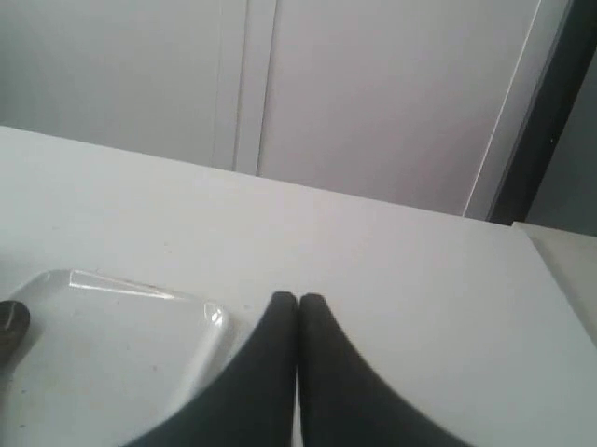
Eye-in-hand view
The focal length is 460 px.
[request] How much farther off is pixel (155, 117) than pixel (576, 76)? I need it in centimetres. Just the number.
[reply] 17.3
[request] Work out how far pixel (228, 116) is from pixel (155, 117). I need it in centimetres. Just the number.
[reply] 13.7
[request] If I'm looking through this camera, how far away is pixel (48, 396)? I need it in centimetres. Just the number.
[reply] 32.4
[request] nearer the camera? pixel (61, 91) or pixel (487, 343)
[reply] pixel (487, 343)
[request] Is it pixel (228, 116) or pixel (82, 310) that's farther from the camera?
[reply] pixel (228, 116)
